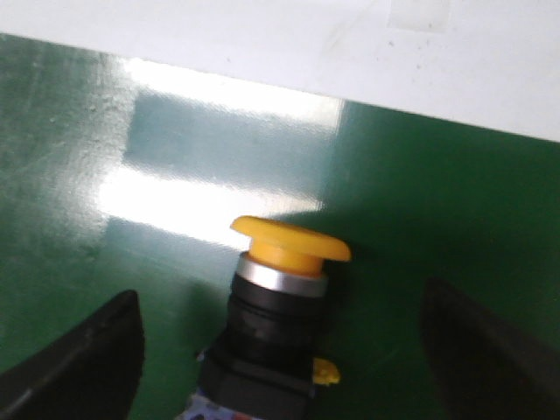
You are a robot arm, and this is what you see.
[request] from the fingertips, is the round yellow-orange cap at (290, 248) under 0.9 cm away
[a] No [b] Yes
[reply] [a] No
